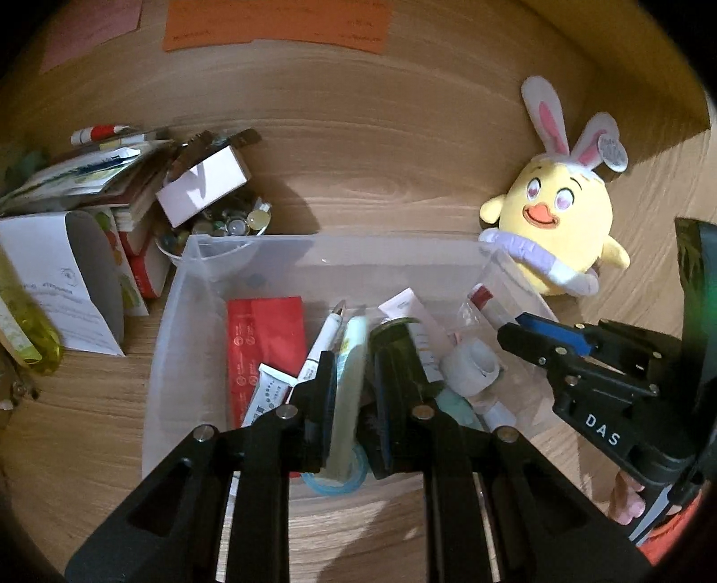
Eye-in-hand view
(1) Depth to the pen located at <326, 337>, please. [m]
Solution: About 0.181 metres
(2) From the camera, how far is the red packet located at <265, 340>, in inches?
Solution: About 6.9 inches
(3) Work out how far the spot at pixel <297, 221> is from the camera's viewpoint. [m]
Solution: About 0.303 metres
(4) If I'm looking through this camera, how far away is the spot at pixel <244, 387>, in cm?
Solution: About 15.5 centimetres
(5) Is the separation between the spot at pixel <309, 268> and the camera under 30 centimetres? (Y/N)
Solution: Y
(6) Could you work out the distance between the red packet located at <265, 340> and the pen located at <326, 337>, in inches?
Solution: About 1.6 inches
